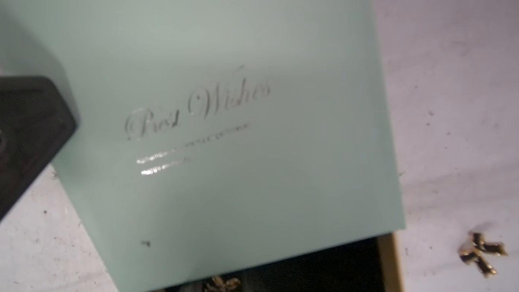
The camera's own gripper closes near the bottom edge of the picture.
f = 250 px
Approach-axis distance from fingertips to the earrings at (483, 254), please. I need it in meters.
0.015
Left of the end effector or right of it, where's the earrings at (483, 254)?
right
